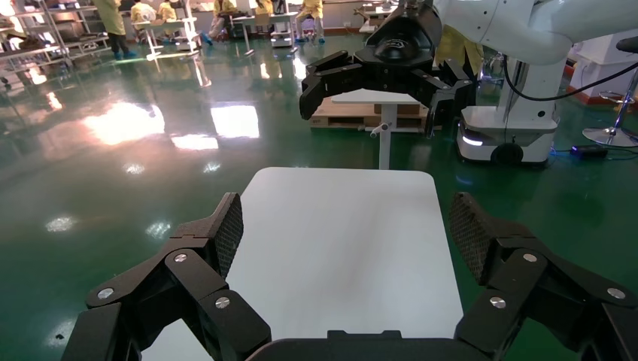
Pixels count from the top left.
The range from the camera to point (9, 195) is 228 centimetres.
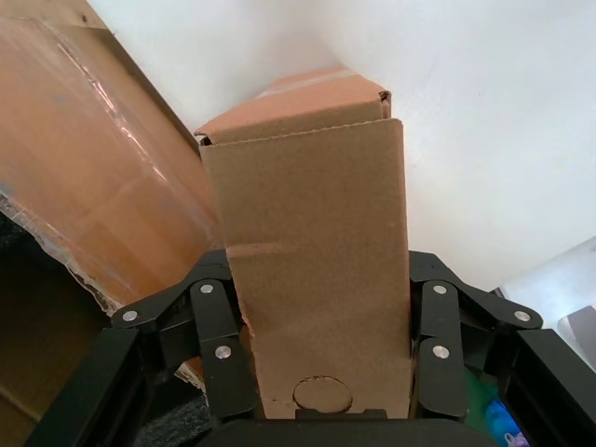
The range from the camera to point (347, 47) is 30 centimetres.
